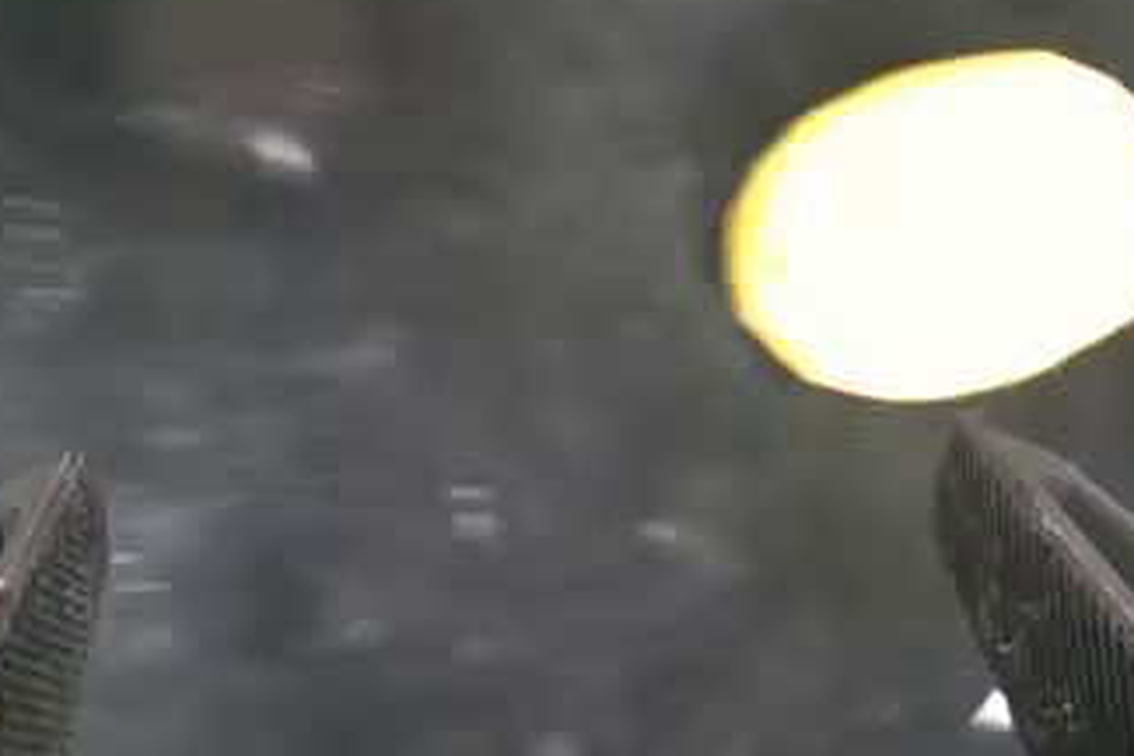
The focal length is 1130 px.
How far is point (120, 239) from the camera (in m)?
0.19
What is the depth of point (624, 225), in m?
0.22
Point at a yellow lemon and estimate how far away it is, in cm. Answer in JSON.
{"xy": [953, 211], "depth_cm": 20.0}
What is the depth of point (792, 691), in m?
0.24
